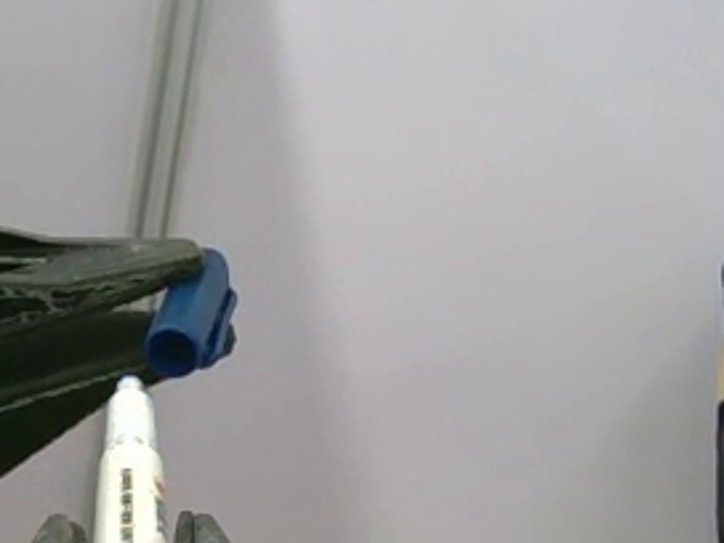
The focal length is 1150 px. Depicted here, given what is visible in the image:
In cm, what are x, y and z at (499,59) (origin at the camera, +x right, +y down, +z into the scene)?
(9.4, -15.0, 87.2)

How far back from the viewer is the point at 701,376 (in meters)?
0.785

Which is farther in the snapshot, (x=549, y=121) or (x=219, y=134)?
(x=219, y=134)

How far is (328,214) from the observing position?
0.922 metres

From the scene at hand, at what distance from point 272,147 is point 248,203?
0.161 feet

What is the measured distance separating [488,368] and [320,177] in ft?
0.674

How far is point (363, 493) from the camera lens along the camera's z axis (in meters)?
0.882

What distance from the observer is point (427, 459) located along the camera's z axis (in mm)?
863

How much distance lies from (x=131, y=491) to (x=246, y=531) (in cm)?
81.0

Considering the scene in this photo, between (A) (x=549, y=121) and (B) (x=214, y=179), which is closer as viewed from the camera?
(A) (x=549, y=121)

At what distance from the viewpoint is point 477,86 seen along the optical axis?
2.878 feet

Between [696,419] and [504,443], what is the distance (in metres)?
0.129

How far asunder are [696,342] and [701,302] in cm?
2.6

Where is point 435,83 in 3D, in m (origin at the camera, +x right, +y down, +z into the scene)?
(0.050, -0.138, 0.894)

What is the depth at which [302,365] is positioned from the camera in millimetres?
917

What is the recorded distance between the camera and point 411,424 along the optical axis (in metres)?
0.872

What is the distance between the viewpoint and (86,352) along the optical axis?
22.9cm

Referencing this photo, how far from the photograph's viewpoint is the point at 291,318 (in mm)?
927

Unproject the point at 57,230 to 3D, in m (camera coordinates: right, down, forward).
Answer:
(-0.244, -0.034, 0.905)

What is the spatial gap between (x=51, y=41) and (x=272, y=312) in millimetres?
274
